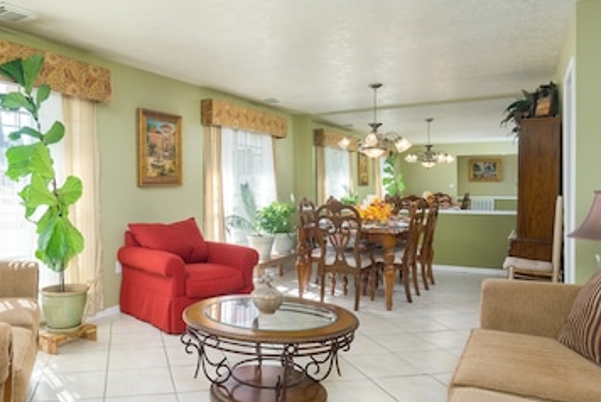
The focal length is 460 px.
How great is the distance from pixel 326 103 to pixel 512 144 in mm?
8511

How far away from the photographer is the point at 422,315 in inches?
184

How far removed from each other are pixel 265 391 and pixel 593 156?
2634 mm

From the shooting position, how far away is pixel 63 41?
3624mm

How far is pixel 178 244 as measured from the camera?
4271 millimetres

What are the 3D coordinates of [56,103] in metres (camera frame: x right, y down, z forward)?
(-2.08, -0.83, 3.65)

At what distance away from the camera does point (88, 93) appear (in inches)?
149

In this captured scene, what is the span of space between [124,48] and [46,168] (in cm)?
140

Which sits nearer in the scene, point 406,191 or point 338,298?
point 338,298

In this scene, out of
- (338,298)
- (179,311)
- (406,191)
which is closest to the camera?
(179,311)

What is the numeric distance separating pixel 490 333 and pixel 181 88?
4040mm

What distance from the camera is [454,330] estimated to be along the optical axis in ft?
13.8

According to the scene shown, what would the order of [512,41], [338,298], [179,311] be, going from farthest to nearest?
1. [338,298]
2. [512,41]
3. [179,311]

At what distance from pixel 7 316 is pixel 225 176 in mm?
3898

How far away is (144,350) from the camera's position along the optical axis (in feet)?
10.7

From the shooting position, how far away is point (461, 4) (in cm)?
340

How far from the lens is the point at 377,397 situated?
2.72 meters

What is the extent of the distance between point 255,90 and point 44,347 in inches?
152

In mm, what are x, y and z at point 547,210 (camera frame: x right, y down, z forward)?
(2073, 89, 4478)

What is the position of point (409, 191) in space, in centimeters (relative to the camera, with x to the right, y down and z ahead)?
(304, -25, 1454)

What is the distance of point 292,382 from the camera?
8.61 feet

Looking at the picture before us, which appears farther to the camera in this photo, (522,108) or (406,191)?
(406,191)

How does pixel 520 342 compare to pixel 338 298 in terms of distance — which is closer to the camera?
pixel 520 342
